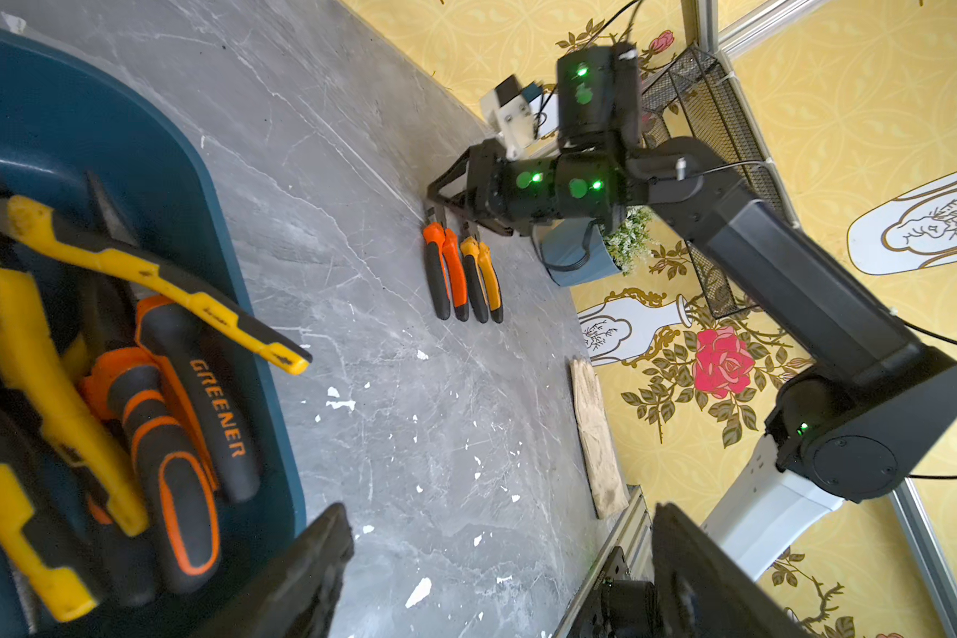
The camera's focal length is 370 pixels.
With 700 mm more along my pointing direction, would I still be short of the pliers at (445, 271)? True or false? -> False
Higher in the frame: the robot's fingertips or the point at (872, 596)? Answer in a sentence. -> The robot's fingertips are higher in the frame.
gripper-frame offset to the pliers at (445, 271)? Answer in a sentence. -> The gripper should go 60 mm to the left, 60 mm down and 339 mm forward.
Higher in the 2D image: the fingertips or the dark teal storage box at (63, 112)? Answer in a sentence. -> In the 2D image, the dark teal storage box at (63, 112) appears higher than the fingertips.
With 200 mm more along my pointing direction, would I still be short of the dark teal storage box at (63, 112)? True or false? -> False
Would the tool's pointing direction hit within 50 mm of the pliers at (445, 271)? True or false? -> False
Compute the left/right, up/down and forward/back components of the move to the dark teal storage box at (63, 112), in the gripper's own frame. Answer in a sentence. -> Move the gripper 194 mm to the left, 90 mm up and 122 mm forward.
